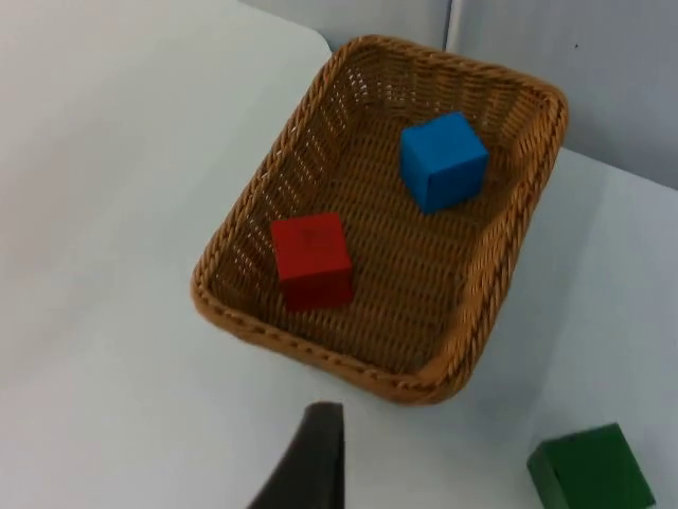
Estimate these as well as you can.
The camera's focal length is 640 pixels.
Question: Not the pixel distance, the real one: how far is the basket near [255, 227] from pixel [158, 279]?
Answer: That's roughly 10 cm.

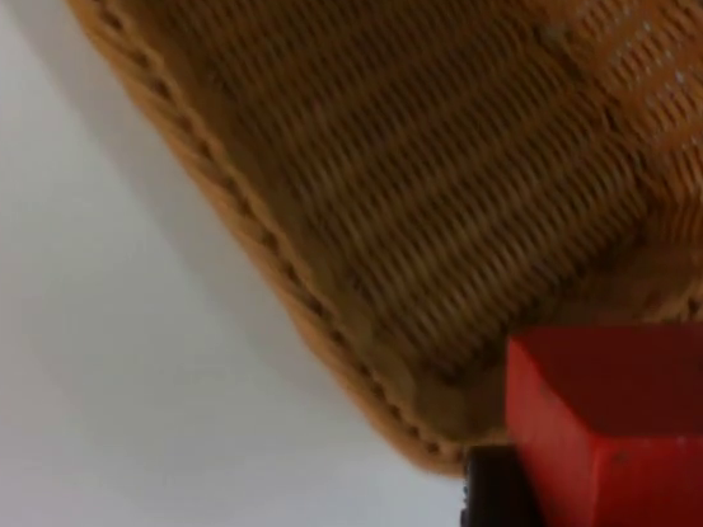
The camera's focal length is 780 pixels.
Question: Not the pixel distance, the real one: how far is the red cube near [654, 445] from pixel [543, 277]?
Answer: That's roughly 24 cm.

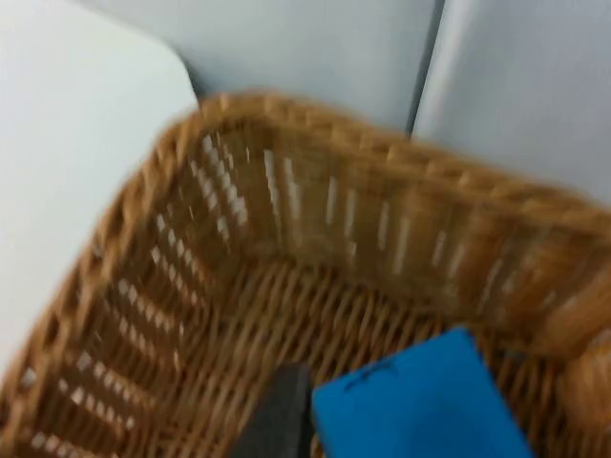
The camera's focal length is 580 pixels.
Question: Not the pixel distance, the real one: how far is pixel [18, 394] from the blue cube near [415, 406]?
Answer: That's roughly 11 cm.

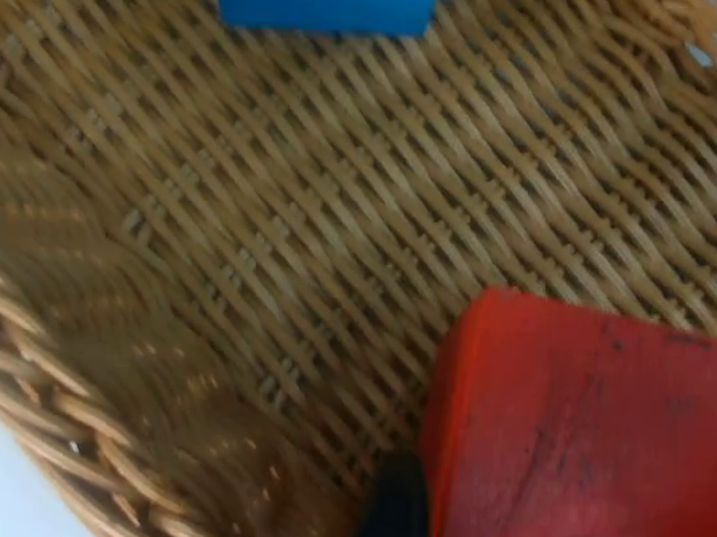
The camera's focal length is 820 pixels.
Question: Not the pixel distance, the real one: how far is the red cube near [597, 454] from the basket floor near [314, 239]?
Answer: That's roughly 8 cm.

